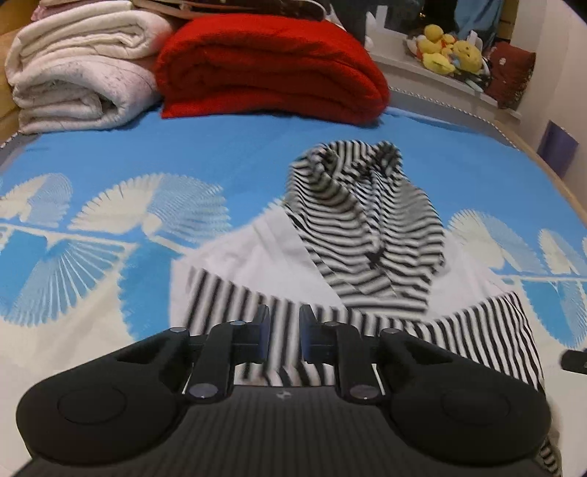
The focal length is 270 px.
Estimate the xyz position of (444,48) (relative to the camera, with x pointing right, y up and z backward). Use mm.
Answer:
(722, 904, -839)

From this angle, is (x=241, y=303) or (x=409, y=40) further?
(x=409, y=40)

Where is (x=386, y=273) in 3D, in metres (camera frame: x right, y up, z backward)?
(0.117, -0.034, -0.305)

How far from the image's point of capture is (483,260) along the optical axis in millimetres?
356

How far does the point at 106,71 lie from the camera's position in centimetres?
42.7

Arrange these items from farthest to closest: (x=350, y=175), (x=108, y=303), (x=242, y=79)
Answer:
(x=242, y=79)
(x=350, y=175)
(x=108, y=303)

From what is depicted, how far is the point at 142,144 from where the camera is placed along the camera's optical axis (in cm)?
48.2

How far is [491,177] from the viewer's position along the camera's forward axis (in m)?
0.555

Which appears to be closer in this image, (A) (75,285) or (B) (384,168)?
(A) (75,285)

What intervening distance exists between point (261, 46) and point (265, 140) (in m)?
0.209

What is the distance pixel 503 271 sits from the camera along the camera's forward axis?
1.129ft

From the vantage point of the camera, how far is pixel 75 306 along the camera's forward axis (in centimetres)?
24.0

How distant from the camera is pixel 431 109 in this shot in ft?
2.665

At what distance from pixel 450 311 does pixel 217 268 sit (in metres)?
0.283

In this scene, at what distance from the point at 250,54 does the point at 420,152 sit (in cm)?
44.8

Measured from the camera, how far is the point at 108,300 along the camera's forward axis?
0.837 feet

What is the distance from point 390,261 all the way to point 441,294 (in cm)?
8.0

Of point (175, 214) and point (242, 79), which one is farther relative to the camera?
point (242, 79)

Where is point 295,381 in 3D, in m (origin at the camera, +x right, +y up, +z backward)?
(0.007, -0.118, -0.216)

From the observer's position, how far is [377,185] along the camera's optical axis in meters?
0.419

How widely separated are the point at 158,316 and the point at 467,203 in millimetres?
561

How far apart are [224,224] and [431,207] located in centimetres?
30.7

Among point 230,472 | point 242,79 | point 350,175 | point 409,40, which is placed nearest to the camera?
point 230,472
